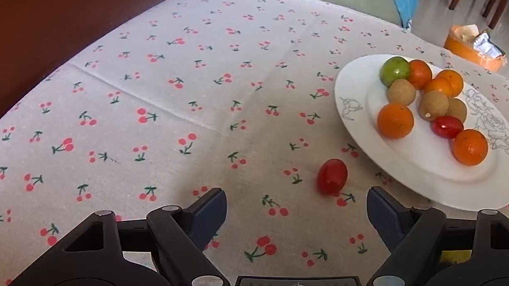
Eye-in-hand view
If I tell someone to run a cable straight from the camera to one object, which needs more cable, the green fruit at <396, 68> or the red cherry tomato at <332, 176>?

the green fruit

Which side of the image centre has room free of the orange fruit at <394, 118>, right or left?

left

